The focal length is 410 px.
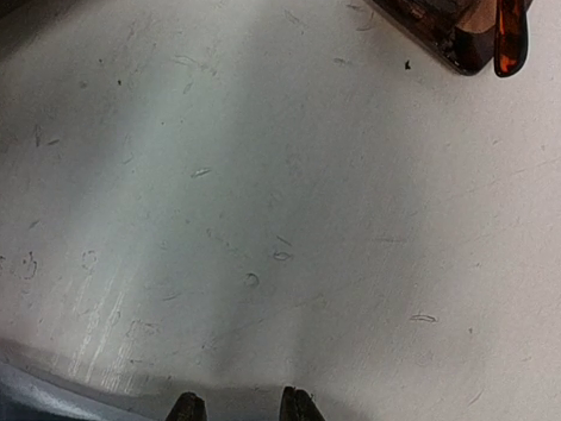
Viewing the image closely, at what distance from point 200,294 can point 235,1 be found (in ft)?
0.27

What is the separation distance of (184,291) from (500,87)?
0.353ft

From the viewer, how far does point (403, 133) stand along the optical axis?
0.347 feet

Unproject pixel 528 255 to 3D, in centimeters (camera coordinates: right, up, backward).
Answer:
(7.3, -1.3, -10.5)

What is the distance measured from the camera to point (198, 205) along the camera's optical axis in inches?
4.12

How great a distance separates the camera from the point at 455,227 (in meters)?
0.10

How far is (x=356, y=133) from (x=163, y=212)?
0.06 metres

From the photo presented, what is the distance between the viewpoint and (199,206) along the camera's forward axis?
0.10 meters

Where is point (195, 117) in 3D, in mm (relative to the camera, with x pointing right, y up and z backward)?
(-22, 25, -105)

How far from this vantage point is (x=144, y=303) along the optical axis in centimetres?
10.4

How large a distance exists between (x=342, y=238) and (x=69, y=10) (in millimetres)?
108

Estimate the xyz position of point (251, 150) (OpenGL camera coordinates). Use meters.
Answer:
(-0.007, 0.016, -0.105)

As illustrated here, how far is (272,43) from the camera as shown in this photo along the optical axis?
10.6cm

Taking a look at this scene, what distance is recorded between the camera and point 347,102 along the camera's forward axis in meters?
0.11

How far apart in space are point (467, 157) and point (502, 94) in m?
0.02

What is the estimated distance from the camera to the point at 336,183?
4.14 inches

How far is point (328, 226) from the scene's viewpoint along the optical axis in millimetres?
105

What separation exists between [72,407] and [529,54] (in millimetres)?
173
